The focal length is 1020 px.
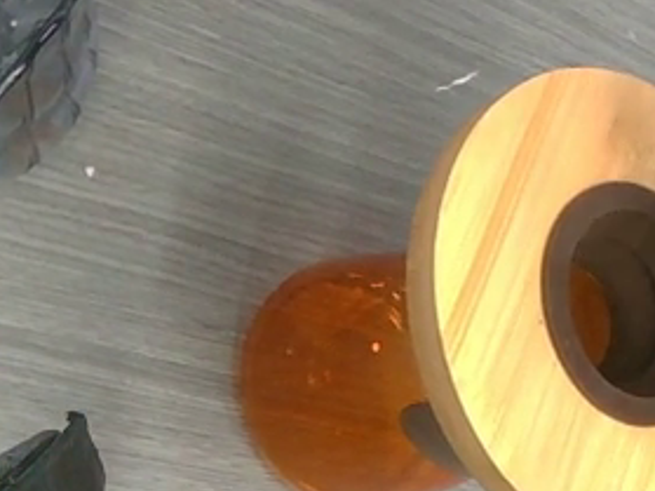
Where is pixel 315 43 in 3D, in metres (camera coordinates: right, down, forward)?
(-0.003, -0.075, 0.390)

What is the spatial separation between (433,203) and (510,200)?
2.0cm

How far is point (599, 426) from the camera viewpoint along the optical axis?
0.752 feet

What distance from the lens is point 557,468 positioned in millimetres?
220

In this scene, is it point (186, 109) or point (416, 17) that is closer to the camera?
point (186, 109)

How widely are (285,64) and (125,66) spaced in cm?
6.1

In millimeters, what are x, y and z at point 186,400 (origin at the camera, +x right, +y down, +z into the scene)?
(-45, 51, 333)

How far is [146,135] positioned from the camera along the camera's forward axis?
0.348 meters

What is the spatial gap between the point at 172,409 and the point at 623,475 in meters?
0.156

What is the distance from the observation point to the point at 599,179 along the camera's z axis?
247 mm

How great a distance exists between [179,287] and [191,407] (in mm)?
40

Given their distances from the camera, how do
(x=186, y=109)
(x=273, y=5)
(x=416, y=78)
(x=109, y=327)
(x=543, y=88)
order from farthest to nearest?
1. (x=416, y=78)
2. (x=273, y=5)
3. (x=186, y=109)
4. (x=109, y=327)
5. (x=543, y=88)

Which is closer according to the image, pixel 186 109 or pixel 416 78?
pixel 186 109

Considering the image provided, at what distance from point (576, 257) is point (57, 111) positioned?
152 millimetres

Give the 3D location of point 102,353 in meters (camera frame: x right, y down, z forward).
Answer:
(-0.070, 0.034, 0.323)

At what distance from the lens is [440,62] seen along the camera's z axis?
1.372ft

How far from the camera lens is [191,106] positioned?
35.8cm

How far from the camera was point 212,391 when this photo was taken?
1.109 ft

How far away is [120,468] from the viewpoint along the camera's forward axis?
31.8cm

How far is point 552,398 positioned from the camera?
224mm

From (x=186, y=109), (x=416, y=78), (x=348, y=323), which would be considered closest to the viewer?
(x=348, y=323)

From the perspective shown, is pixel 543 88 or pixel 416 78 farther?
pixel 416 78

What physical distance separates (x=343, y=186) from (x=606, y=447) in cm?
17.7
